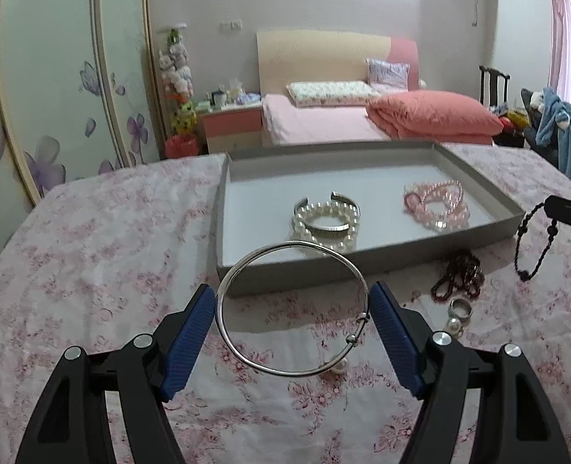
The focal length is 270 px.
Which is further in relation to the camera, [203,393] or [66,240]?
[66,240]

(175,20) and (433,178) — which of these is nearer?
(433,178)

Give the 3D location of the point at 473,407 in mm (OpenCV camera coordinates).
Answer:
(121, 118, 112)

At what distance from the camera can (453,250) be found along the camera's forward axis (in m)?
0.211

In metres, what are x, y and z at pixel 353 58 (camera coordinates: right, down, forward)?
(0.568, -1.464, 1.852)

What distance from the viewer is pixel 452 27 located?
5.559 feet

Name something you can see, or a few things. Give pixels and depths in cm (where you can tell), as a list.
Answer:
- grey tray (225,213)
- dark red strand (459,273)
- silver cuff (326,223): 26.0 cm
- flowered cloth (78,248): 24.8 cm
- dark beaded bracelet (534,239)
- thin silver bangle (291,309)

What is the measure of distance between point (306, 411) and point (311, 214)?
0.180 meters

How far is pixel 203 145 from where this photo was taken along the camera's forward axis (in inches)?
78.88

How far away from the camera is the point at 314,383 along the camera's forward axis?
146 millimetres

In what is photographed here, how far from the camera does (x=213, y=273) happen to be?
0.724 feet

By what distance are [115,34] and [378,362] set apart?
1.880 meters

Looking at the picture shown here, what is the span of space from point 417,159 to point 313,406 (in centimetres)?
37.2

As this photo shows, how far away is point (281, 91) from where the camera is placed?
196.7cm

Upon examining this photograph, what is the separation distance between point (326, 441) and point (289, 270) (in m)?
0.119

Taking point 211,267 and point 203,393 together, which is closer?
point 203,393

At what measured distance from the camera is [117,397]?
0.129m

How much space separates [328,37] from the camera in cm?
173.5
